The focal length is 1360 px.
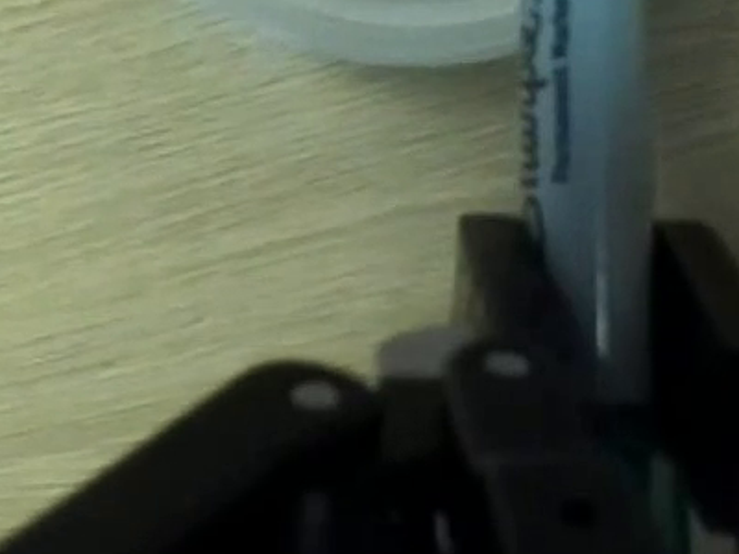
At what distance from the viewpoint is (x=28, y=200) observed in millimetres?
321

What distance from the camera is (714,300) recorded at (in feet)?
0.48

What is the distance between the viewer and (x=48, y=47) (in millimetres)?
303

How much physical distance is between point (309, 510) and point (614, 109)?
0.07 m

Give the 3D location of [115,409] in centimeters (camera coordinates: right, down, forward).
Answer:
(-6.5, 3.4, 34.9)

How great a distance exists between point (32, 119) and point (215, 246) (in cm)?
5.2

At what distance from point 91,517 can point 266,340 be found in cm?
23.3

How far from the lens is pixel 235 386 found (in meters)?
0.12

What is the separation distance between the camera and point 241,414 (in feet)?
0.38

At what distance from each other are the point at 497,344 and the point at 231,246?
0.651ft

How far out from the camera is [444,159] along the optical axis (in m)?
0.31

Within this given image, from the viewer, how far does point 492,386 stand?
124 mm

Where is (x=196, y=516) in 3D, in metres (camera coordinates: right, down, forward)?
(-0.013, 0.018, 0.103)

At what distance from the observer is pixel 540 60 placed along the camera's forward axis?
161 mm

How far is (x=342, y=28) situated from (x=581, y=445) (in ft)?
0.48

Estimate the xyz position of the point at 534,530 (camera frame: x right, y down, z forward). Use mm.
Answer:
(11, 18, 97)

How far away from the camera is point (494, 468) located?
10.6 centimetres
